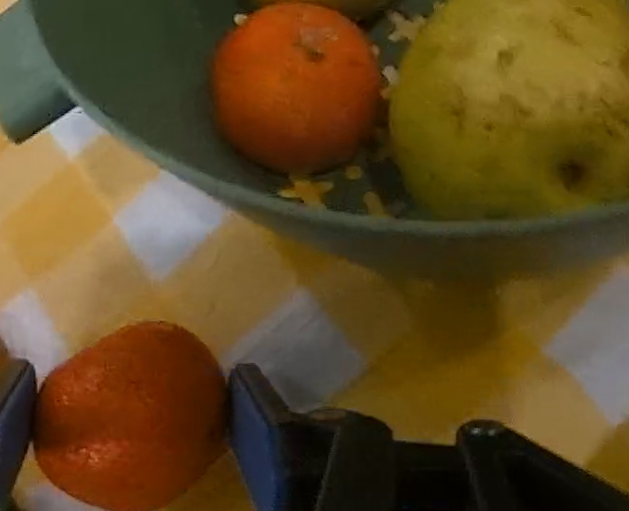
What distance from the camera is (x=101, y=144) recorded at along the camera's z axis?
0.698ft

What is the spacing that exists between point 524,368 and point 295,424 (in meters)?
0.072

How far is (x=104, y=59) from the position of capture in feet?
0.474

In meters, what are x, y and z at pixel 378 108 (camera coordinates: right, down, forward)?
(0.017, -0.036, 0.174)

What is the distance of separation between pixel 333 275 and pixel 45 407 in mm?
82

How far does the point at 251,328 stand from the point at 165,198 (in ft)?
0.160

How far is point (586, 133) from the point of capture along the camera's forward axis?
0.115 m

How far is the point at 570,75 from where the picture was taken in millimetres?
114

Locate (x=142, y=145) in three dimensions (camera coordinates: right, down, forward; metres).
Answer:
(-0.026, -0.017, 0.107)

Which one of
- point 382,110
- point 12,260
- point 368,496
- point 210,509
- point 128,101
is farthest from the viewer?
point 12,260

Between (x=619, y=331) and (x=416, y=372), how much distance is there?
0.160 feet

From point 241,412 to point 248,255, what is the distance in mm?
73

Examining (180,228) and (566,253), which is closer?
(566,253)

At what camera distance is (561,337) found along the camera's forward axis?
15.7 cm

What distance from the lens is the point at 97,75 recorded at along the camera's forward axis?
5.30 inches

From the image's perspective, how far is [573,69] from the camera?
11.4 centimetres

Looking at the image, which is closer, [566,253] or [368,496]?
[368,496]

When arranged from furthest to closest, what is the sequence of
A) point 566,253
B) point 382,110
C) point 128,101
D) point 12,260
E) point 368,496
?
point 12,260, point 382,110, point 128,101, point 566,253, point 368,496

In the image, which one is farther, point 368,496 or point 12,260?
point 12,260

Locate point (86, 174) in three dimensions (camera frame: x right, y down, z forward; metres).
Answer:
(-0.069, -0.025, 0.210)

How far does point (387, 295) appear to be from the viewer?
0.171 meters

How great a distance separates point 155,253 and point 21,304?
4.5 cm

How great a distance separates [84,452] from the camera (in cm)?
11.5
